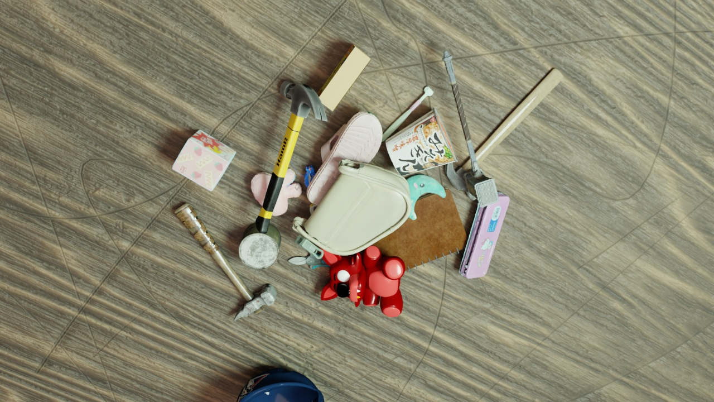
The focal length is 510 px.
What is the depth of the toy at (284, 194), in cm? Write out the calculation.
Edges: (251, 191), (302, 191)
Physical size ≈ 11.3 cm
Apparent size = 302 − 251 = 51 px
Depth = focal length × physical size / apparent size = 510 × 11.3 / 51 = 113.0 cm
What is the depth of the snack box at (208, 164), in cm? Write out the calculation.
Edges: (182, 147), (224, 173)
Physical size ≈ 10.4 cm
Apparent size = √((224 − 182)² + (173 − 147)²) = 49 px
Depth = focal length × physical size / apparent size = 510 × 10.4 / 49 = 108.2 cm
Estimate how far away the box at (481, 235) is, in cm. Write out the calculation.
Edges: (498, 192), (471, 278)
Physical size ≈ 21.1 cm
Apparent size = √((498 − 471)² + (278 − 192)²) = 90 px
Depth = focal length × physical size / apparent size = 510 × 21.1 / 90 = 119.6 cm
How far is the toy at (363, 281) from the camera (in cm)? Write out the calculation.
Edges: (321, 293), (401, 294)
Physical size ≈ 18.5 cm
Apparent size = √((401 − 321)² + (294 − 293)²) = 80 px
Depth = focal length × physical size / apparent size = 510 × 18.5 / 80 = 117.9 cm
